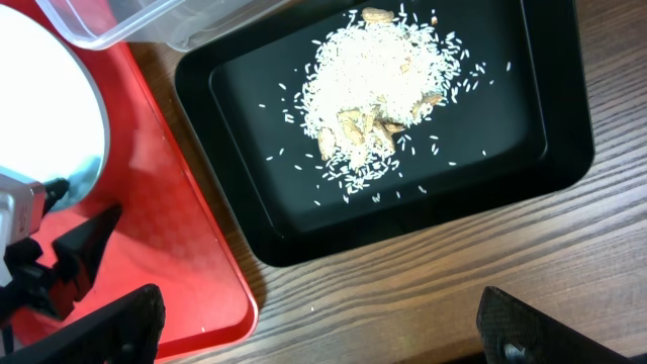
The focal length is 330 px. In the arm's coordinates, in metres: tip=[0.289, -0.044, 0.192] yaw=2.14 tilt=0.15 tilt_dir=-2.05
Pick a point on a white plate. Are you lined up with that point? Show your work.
White plate: pixel (55, 135)
Spot straight below the gripper: (339, 154)
Error right in the picture ≈ -0.258 m
Error up in the picture ≈ 0.013 m
Picture right, in the arm's axes = (cos(yaw), sin(yaw)) = (cos(2.14), sin(2.14)) = (-0.539, 0.842)
Picture up, in the arm's axes = (-sin(yaw), cos(yaw)) = (-0.842, -0.539)
Move = error right × picture right + error up × picture up = -0.258 × (-0.539, 0.842) + 0.013 × (-0.842, -0.539) = (0.128, -0.224) m
Target = tip + move = (0.289, -0.044) + (0.128, -0.224) = (0.417, -0.268) m
Length of the move = √(0.128² + (-0.224)²) = 0.258 m
Lined up (within 0.02 m)? 0.258 ≥ 0.02, so no
